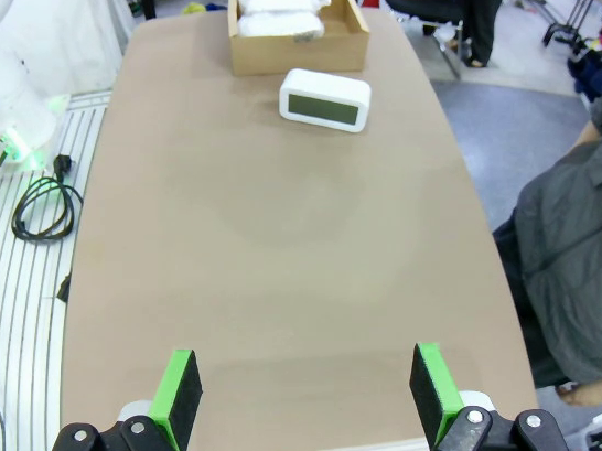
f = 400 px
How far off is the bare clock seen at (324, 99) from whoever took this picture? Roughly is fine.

58 cm from the camera.

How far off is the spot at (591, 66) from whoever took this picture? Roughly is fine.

216 cm from the camera.

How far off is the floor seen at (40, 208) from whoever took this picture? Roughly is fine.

69 cm from the camera.

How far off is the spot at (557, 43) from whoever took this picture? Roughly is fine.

264 cm from the camera.

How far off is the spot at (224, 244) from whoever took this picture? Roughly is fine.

52 cm from the camera.

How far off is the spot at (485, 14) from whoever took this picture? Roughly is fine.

195 cm from the camera.

